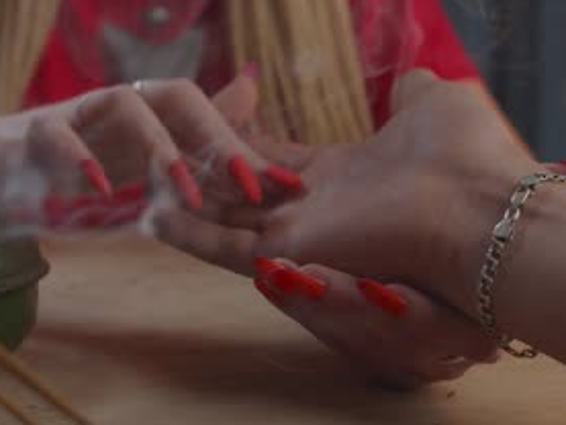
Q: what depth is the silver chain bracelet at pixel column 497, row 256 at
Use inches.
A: 26.7
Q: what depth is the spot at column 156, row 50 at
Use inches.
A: 37.8
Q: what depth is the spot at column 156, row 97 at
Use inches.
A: 30.1
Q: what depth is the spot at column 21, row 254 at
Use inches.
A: 28.1
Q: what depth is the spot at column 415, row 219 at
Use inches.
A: 28.0
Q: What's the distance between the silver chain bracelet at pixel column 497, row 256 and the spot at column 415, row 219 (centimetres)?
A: 4.5
